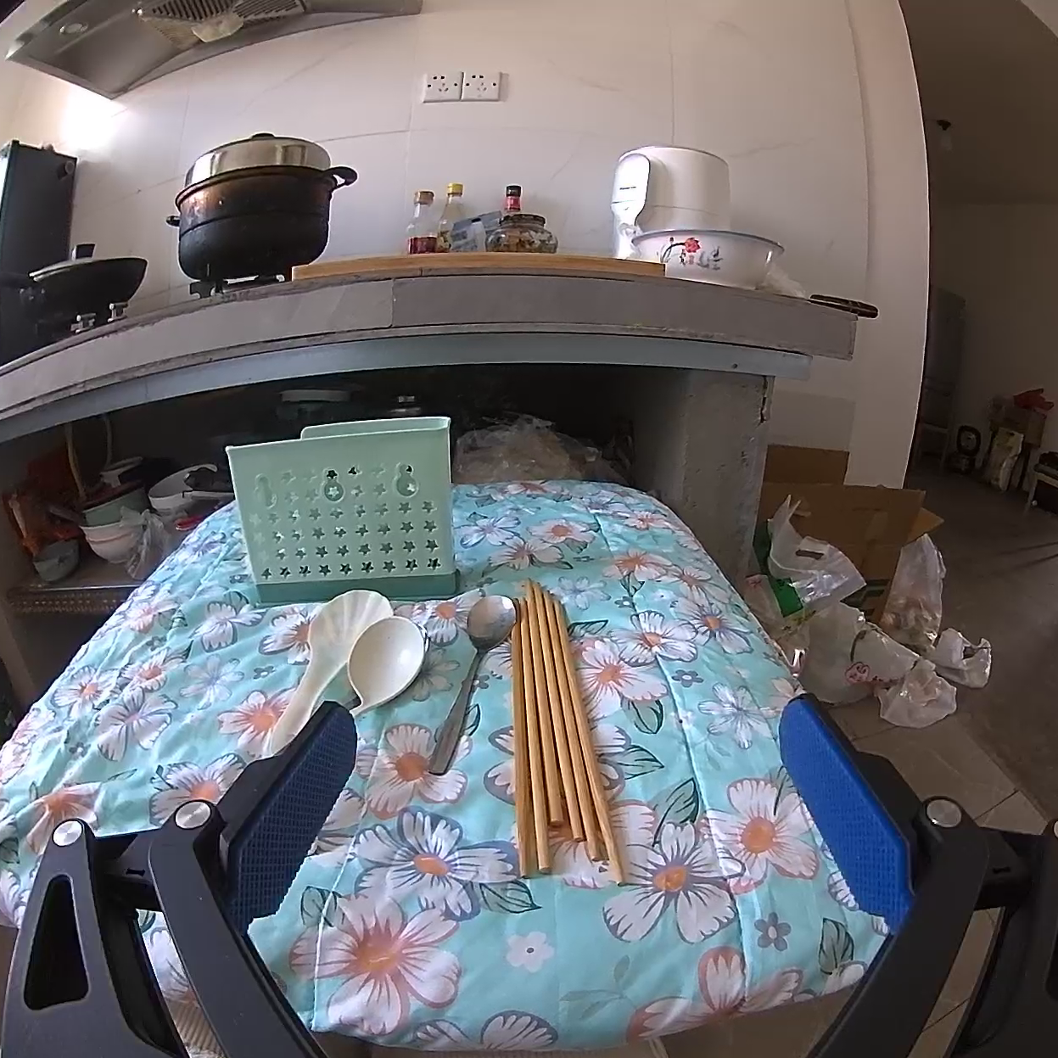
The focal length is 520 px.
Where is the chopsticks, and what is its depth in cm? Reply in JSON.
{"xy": [553, 730], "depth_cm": 28.6}
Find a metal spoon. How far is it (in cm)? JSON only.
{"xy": [483, 640], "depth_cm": 36.5}
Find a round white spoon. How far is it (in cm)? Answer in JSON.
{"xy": [388, 650], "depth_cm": 32.9}
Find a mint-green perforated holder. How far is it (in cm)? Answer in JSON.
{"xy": [349, 518], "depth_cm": 38.6}
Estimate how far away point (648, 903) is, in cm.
18.4
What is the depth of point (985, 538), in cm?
212.8
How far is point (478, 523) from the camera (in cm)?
55.4
